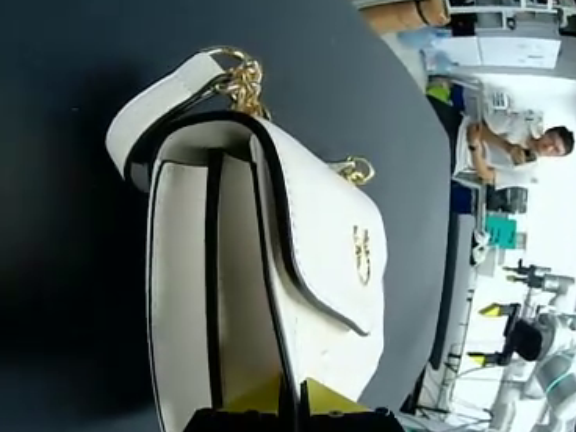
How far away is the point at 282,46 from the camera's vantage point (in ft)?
0.755

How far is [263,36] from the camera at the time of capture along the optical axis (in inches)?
8.37

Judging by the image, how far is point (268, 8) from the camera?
0.704 feet

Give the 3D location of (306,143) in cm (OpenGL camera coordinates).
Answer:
(1.4, 5.9, -26.1)

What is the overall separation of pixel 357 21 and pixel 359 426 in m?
0.401

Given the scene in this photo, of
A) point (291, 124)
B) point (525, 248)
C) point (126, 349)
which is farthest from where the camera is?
point (525, 248)

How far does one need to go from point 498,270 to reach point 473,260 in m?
2.854

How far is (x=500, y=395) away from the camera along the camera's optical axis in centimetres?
149.5

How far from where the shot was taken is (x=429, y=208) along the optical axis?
0.669 metres

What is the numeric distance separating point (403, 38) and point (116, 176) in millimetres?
3857

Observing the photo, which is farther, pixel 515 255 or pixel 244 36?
pixel 515 255

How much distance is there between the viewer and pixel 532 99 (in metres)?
3.942

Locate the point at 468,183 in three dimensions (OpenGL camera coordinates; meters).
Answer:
(2.690, 0.560, -4.448)

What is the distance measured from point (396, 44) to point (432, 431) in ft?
11.770

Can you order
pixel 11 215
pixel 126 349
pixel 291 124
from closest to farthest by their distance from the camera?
1. pixel 11 215
2. pixel 126 349
3. pixel 291 124

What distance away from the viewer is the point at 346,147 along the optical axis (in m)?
0.321

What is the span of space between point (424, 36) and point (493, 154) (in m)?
2.155

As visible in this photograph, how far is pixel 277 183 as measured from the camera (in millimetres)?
104

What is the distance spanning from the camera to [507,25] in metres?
2.887

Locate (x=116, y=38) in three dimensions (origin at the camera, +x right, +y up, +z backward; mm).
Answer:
(-80, 88, -127)

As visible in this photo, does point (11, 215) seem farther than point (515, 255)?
No

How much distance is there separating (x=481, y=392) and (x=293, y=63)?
182.63 inches

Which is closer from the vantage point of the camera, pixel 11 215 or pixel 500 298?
pixel 11 215
